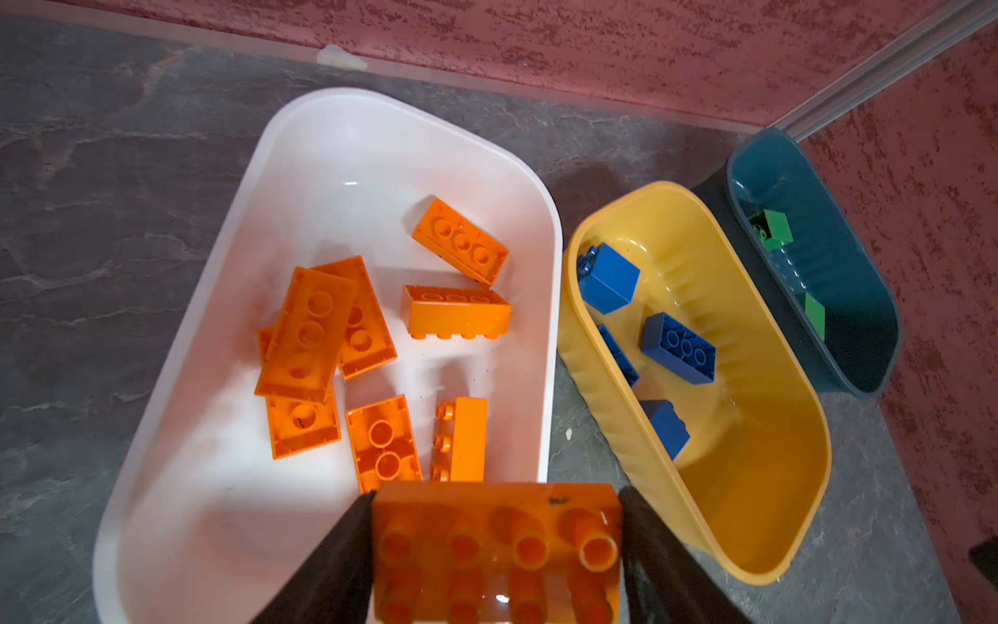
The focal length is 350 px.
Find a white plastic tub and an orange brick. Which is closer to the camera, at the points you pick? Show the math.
White plastic tub: pixel (216, 516), depth ≈ 16.9 cm
Orange brick: pixel (448, 235), depth ≈ 24.6 cm
Depths: 16.9 < 24.6
Answer: white plastic tub
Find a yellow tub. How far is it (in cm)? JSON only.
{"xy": [739, 490], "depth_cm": 28.3}
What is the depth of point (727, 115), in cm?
49.1
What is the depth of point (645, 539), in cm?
7.6
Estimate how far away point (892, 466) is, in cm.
41.1
